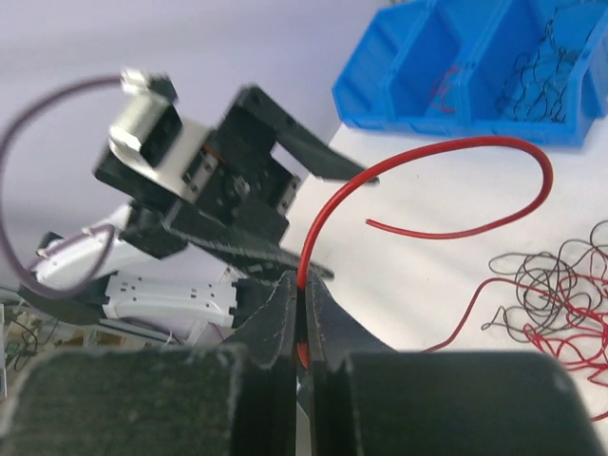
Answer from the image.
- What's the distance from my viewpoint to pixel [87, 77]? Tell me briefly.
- Pixel [87, 77] is at a depth of 66.1 centimetres.
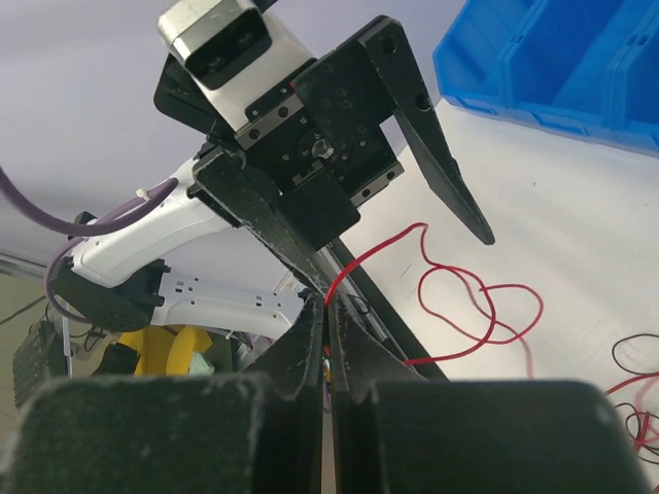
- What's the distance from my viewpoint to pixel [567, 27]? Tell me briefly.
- Pixel [567, 27] is at a depth of 52.6 centimetres.
